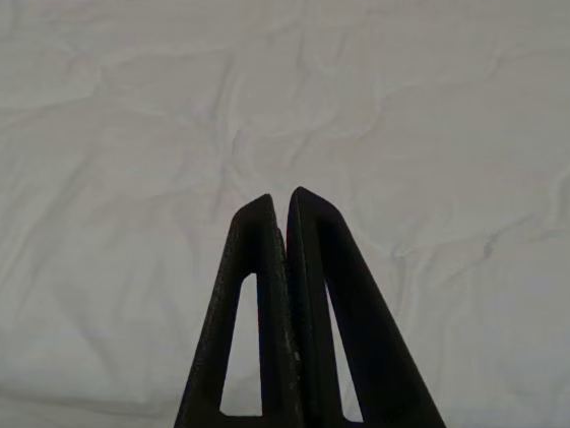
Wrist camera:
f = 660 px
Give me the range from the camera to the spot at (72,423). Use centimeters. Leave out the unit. 43.4
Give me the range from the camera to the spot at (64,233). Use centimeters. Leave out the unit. 49.4
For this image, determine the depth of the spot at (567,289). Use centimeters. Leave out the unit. 51.8
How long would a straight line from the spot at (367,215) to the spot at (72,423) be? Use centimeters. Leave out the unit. 28.5
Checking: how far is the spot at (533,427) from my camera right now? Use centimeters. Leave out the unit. 44.6
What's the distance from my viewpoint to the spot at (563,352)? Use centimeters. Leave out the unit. 47.5
